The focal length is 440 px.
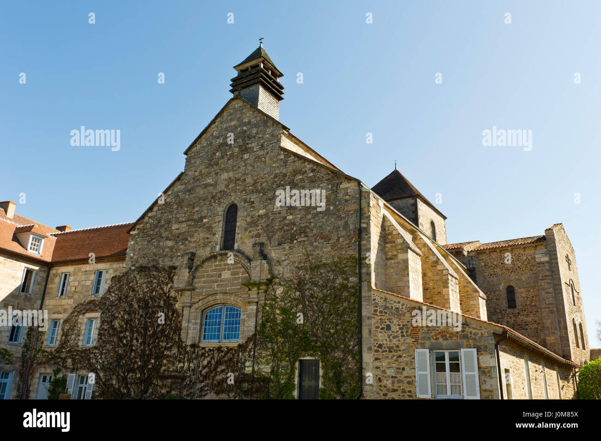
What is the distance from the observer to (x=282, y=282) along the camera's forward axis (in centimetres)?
1472

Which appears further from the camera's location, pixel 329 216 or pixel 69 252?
pixel 69 252

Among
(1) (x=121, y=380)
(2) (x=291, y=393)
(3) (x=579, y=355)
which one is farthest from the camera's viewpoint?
(3) (x=579, y=355)

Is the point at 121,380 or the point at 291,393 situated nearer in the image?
the point at 291,393

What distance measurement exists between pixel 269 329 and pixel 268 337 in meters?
0.26

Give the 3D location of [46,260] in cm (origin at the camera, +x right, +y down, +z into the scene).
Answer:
(-1237, 196, 2142)

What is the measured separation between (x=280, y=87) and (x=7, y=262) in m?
14.8

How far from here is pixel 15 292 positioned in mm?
19875

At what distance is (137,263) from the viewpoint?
61.5ft

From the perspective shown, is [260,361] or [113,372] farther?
[113,372]

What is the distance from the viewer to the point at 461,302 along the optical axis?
17828mm

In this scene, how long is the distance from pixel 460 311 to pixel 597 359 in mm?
8942

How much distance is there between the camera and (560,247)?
2316 centimetres

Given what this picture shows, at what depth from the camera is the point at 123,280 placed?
1875cm

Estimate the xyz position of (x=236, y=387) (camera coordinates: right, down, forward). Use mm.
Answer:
(-2062, 5391, 14148)

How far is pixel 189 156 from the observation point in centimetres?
1933

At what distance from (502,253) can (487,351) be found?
47.2ft

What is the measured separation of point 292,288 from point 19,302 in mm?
13786

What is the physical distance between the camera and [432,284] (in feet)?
51.4

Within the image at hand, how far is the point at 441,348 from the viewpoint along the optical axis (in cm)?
1142

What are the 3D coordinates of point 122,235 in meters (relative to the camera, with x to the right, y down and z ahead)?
(-8.79, 0.75, 21.72)

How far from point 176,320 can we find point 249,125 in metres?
8.17

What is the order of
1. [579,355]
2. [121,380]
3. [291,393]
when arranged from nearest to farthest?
1. [291,393]
2. [121,380]
3. [579,355]
